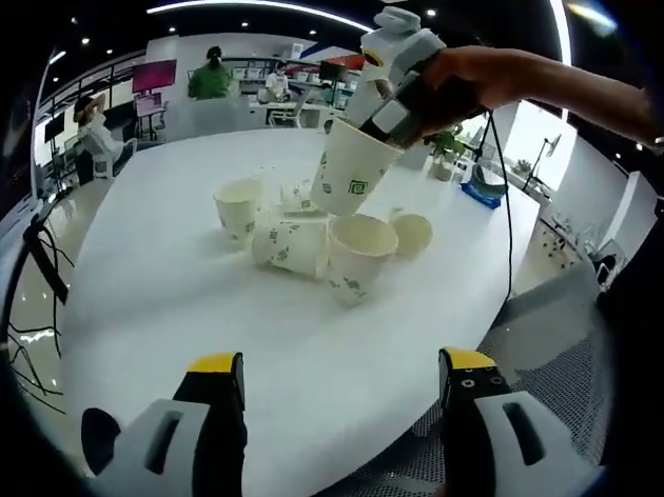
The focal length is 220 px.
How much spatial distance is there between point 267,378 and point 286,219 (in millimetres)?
268

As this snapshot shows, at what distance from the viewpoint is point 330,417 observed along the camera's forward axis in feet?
0.52

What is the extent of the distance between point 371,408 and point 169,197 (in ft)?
1.73

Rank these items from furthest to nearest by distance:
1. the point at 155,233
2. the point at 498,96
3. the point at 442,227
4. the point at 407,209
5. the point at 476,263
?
the point at 407,209 > the point at 442,227 > the point at 476,263 > the point at 155,233 > the point at 498,96

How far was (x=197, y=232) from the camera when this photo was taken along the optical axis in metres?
0.32

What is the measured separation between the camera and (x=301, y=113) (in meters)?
2.74

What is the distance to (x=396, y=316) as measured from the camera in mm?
260

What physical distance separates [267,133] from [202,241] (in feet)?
2.76

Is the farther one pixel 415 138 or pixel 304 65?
pixel 304 65

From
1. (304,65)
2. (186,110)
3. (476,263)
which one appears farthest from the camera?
(304,65)

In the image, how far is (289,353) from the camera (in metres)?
0.20

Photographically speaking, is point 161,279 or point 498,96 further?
point 161,279

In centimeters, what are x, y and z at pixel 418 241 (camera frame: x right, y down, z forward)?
(14.5, -1.2, 35.3)

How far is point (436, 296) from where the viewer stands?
0.30 m

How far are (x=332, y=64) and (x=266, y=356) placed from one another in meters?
4.48

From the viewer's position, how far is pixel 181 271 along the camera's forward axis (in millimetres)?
255

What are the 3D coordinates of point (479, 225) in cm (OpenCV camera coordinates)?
(40.8, -6.5, 52.3)

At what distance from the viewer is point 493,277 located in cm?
35.3

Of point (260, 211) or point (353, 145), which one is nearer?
point (353, 145)

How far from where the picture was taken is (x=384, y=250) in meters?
0.24

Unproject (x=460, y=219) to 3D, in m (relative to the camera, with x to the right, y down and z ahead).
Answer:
(0.340, -0.078, 0.522)

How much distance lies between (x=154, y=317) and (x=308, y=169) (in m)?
0.52

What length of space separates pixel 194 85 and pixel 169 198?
6.699ft
